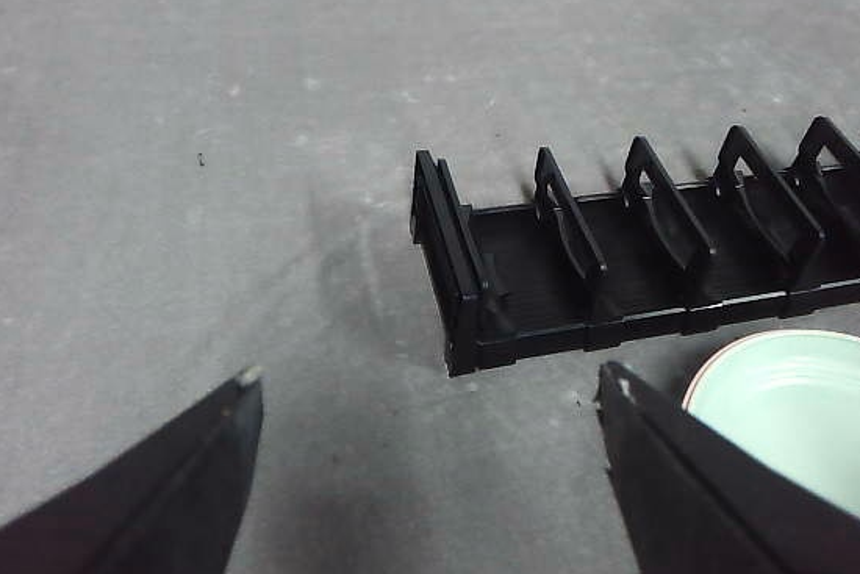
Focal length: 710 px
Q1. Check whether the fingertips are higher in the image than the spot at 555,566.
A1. Yes.

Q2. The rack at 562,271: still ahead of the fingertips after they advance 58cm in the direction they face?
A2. no

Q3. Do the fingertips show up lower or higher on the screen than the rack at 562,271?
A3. In the 2D image, the fingertips appear lower than the rack at 562,271.

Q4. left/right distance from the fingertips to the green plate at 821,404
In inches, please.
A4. About 9.1in to the right, I think.

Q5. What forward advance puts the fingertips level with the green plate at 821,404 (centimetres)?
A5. Roughly 25.5cm ahead of the tips.

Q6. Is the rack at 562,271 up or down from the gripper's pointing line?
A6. Go down.

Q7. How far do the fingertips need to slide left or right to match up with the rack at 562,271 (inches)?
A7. Roughly 3.4in to the right.

